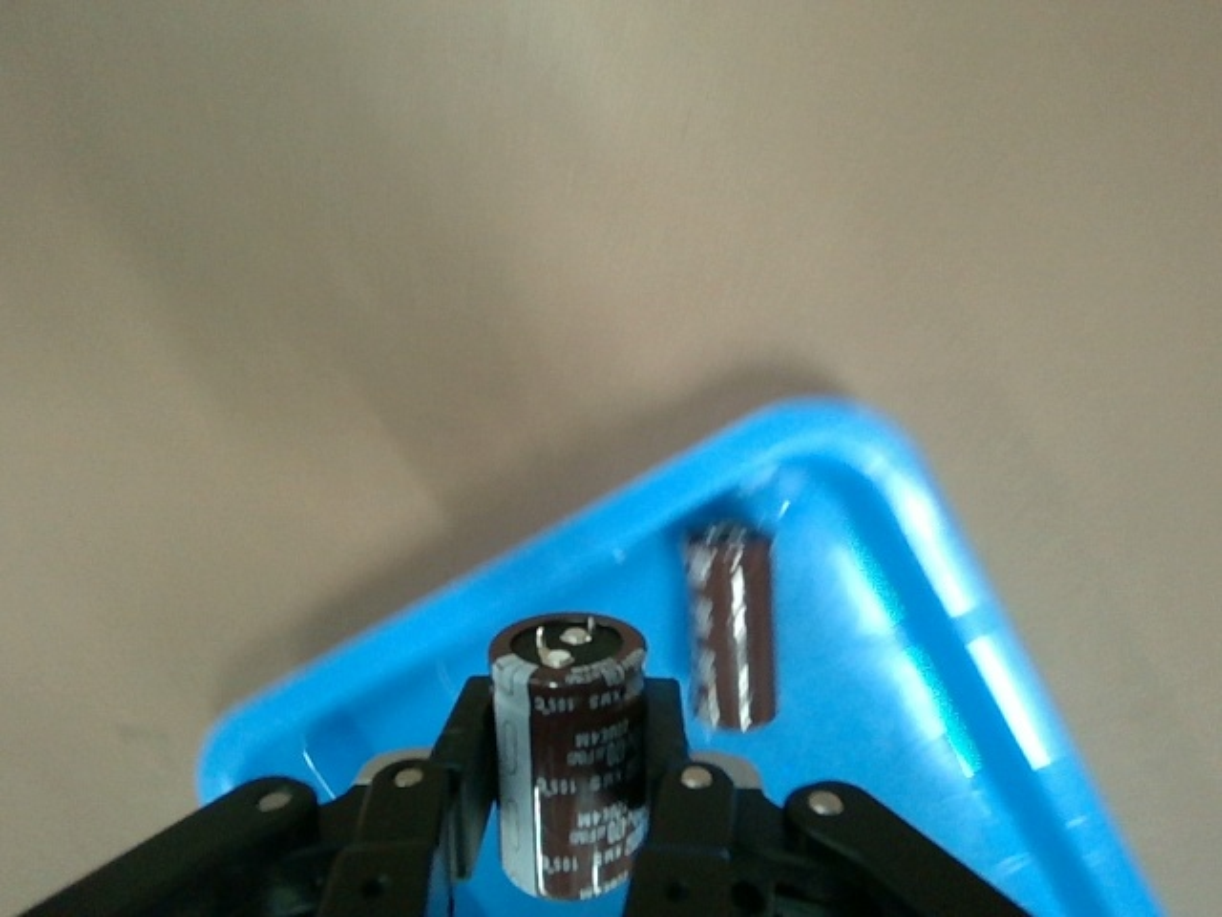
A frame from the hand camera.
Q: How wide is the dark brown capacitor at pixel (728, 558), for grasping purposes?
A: approximately 2.4 cm
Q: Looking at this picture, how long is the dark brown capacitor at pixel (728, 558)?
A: approximately 6.4 cm
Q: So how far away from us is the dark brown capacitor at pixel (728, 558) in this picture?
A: approximately 22.0 cm
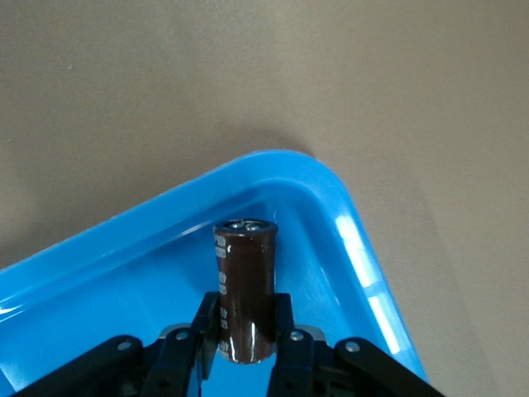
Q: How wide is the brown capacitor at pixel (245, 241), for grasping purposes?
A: approximately 2.4 cm
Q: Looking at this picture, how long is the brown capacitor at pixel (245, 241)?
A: approximately 6.5 cm
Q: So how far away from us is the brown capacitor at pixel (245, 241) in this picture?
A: approximately 13.7 cm
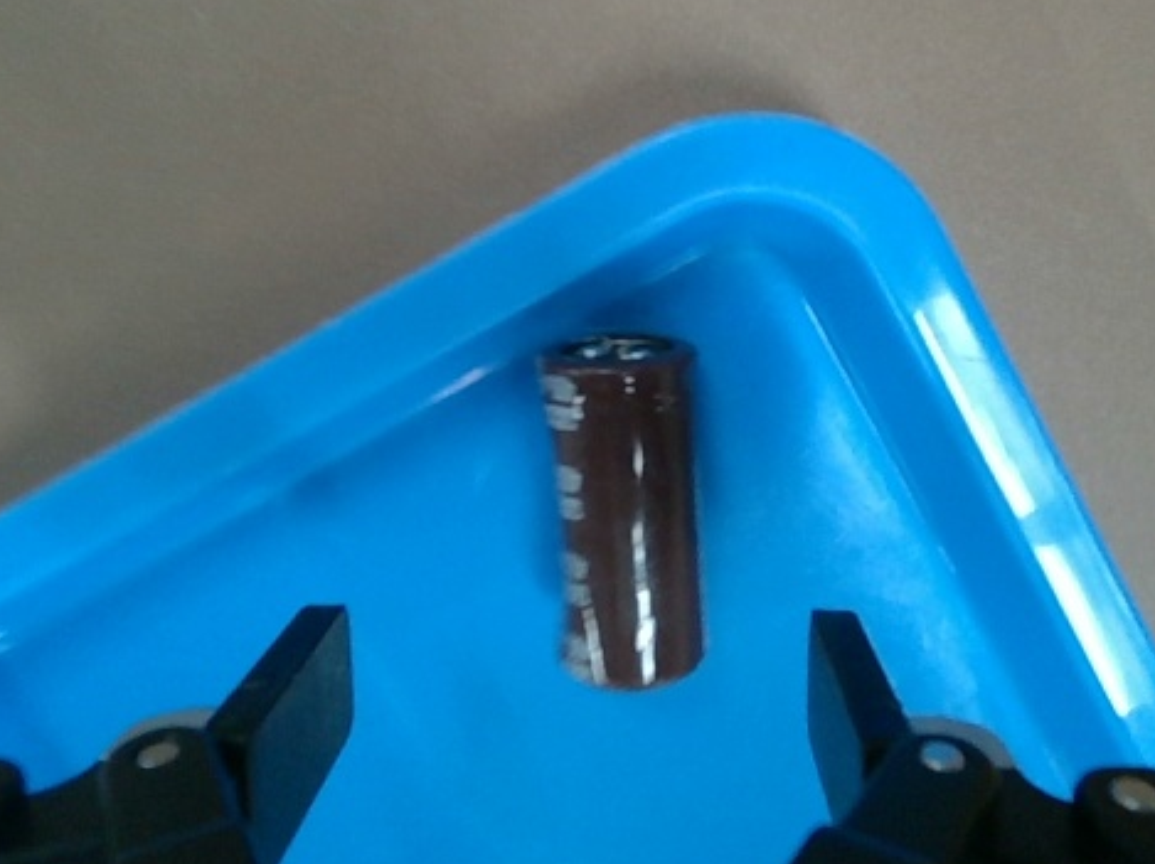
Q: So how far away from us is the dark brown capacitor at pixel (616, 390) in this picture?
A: approximately 16.3 cm
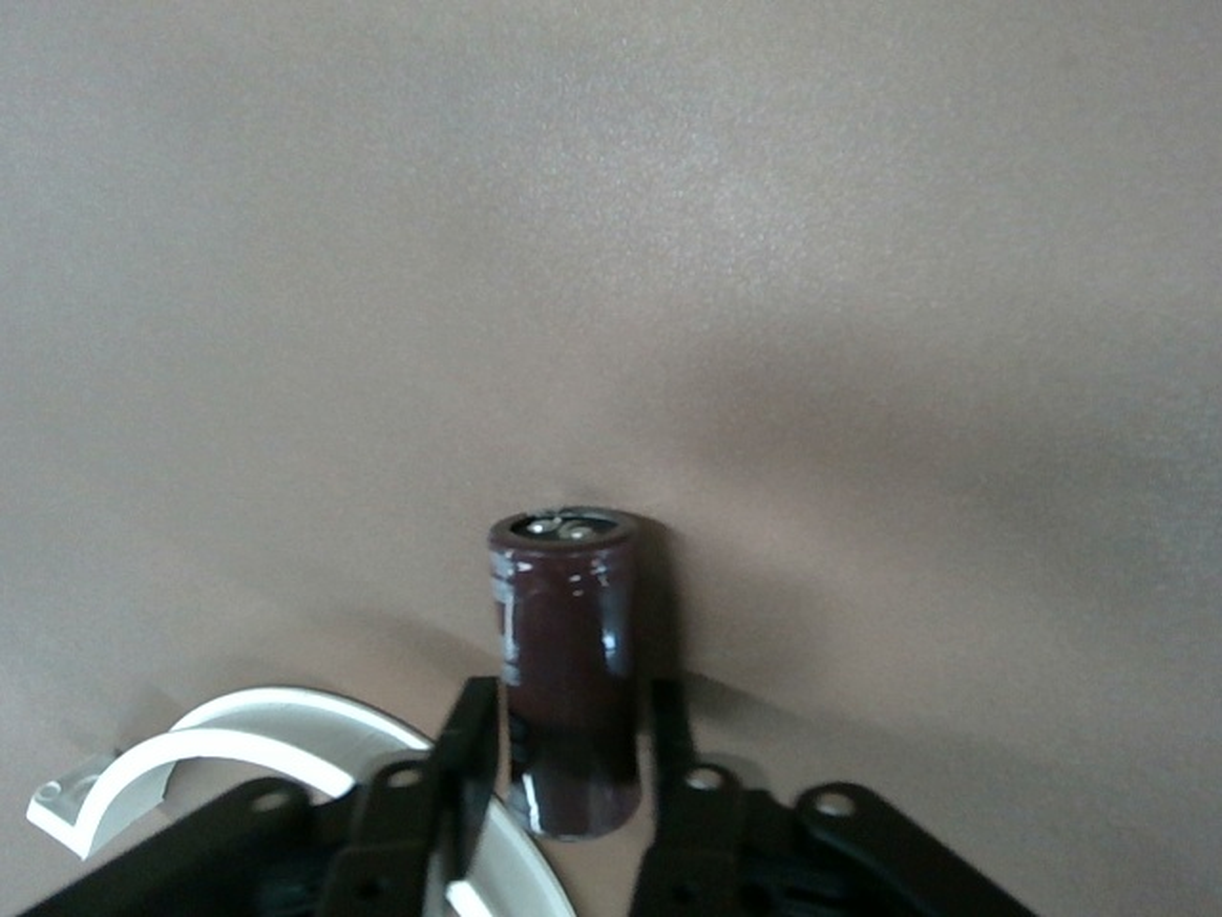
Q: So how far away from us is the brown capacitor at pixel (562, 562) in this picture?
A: approximately 13.6 cm
